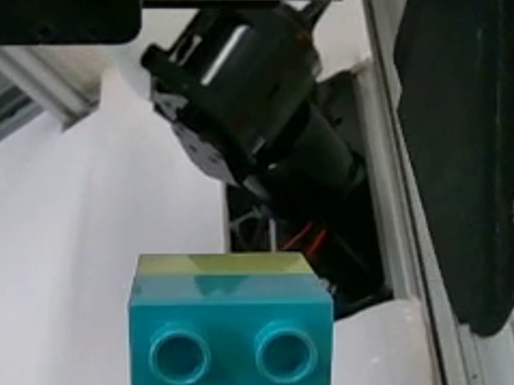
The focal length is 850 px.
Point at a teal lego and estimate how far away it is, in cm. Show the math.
Position in the image: (229, 328)
Edges: (132, 373), (330, 369)
Size in the image = √((330 - 132)² + (373 - 369)²) = 198 px
True size ≈ 3.0 cm
Depth = focal length · true size / size in the image = 850 · 3.0 / 198 = 12.9 cm
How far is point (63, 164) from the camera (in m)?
0.782
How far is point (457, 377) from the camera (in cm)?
42.7
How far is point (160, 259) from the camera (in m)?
0.151
